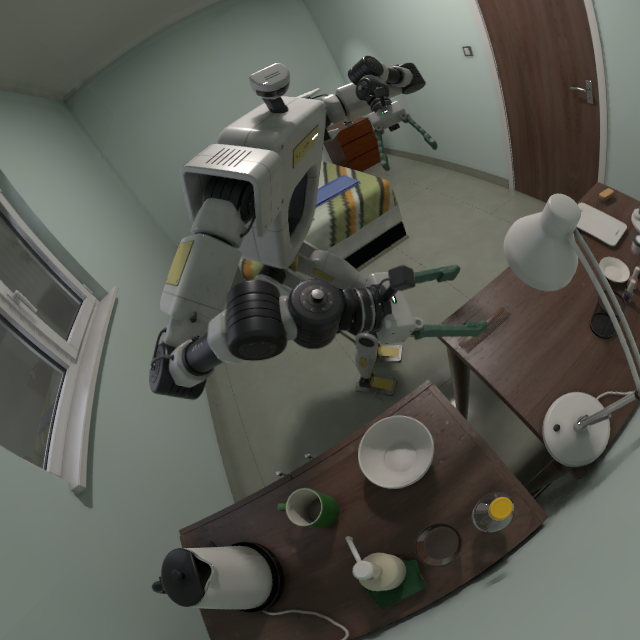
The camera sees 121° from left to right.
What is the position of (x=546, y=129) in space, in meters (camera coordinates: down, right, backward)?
(-1.340, 1.593, -1.415)

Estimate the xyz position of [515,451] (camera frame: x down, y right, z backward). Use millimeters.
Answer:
(587, 873, -1074)

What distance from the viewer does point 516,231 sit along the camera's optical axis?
0.389 m

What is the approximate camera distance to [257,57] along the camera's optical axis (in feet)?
8.379

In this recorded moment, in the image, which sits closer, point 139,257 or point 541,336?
point 541,336

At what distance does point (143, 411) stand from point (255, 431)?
72.7cm

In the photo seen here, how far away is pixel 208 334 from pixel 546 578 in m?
0.516

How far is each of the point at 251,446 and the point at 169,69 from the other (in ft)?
12.406

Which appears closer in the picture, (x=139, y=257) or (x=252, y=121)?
(x=252, y=121)

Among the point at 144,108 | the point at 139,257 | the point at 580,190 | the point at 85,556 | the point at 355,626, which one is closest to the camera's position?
the point at 355,626

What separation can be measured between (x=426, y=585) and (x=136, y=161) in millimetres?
4005

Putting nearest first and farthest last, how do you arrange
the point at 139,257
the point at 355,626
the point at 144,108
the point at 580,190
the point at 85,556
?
the point at 355,626, the point at 85,556, the point at 580,190, the point at 139,257, the point at 144,108

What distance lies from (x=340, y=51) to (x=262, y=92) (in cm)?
338.7

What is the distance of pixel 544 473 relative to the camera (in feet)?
1.995

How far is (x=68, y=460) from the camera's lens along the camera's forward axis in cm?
68.2

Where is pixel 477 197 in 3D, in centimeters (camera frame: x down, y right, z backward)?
(-107.2, 137.9, -226.7)

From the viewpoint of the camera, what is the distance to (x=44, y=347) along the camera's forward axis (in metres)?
0.895

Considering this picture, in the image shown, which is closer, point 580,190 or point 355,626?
point 355,626

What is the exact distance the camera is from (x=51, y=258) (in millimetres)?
1150

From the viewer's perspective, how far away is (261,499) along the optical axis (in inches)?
25.12

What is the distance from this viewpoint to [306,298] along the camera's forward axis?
0.381 meters

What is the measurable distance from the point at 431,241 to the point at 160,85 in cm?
329.1

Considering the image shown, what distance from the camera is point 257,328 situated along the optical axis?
0.349 metres
